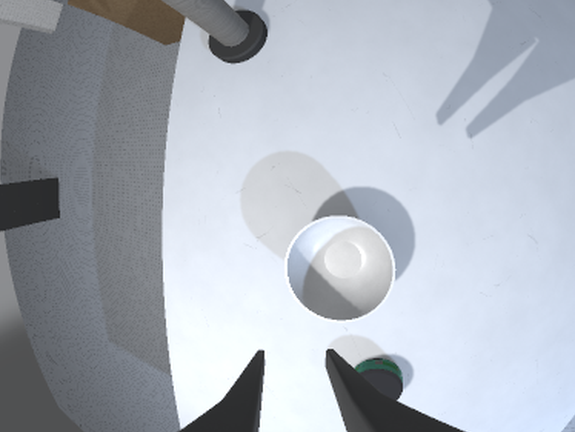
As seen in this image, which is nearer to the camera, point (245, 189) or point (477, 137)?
point (477, 137)

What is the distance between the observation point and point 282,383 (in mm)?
415

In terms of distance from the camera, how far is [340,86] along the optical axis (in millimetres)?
329

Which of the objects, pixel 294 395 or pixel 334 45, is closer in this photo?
pixel 334 45

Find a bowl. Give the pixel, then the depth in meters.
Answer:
(340,268), 0.357 meters

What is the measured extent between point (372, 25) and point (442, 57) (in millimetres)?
101

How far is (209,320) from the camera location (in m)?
0.44

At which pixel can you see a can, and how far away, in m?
(383, 375), 0.324 m

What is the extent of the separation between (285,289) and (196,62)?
15.27 inches

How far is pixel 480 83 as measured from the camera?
0.892 feet

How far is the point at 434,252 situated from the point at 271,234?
0.738 ft

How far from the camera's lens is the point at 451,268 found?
316 millimetres

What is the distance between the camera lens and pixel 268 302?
1.312 feet

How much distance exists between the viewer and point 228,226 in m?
0.40

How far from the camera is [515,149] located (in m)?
0.27

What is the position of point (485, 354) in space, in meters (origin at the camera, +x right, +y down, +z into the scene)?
(0.310, 0.201, 0.307)

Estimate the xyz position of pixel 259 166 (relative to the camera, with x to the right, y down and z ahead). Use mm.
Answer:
(-39, -69, 376)

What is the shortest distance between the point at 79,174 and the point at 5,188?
2.075 feet
